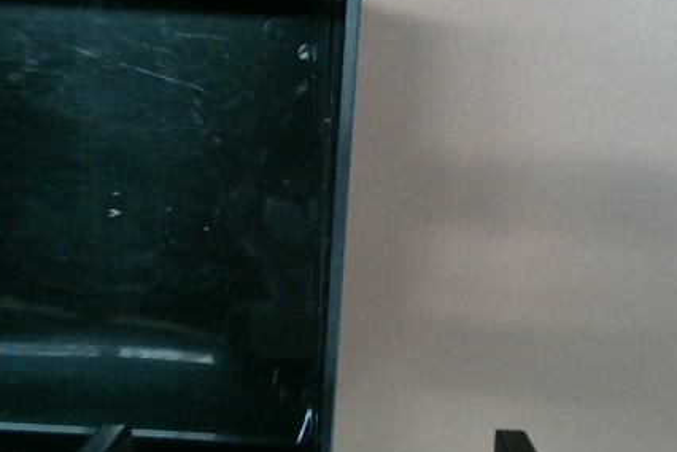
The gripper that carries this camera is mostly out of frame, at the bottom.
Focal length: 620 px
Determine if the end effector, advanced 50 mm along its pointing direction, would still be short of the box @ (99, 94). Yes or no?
Yes.
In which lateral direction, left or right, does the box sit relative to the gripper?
left
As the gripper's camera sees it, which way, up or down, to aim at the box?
up
